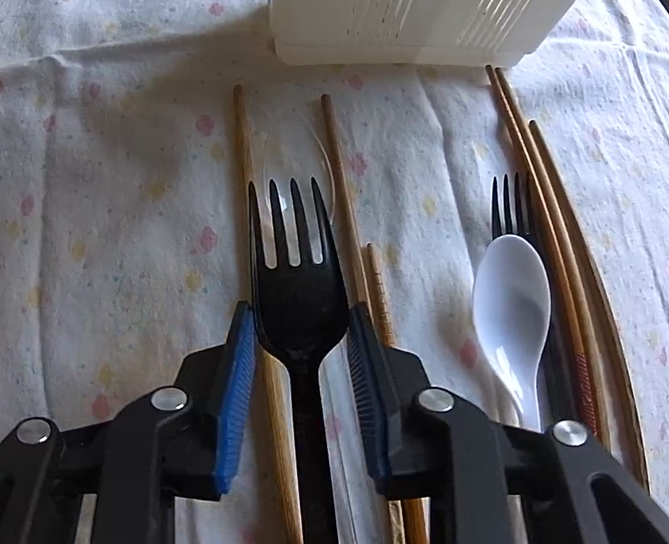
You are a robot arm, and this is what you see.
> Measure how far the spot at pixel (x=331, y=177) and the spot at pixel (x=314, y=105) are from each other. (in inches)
1.4 inches
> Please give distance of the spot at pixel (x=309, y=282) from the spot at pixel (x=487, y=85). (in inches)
5.8 inches
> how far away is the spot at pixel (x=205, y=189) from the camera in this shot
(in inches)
6.6 inches
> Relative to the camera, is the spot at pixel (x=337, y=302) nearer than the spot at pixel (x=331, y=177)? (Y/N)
Y
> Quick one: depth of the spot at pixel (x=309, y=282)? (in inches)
4.9 inches
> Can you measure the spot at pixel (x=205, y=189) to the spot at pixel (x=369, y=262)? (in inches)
2.8 inches
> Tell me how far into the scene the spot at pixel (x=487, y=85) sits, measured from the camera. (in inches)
7.9 inches
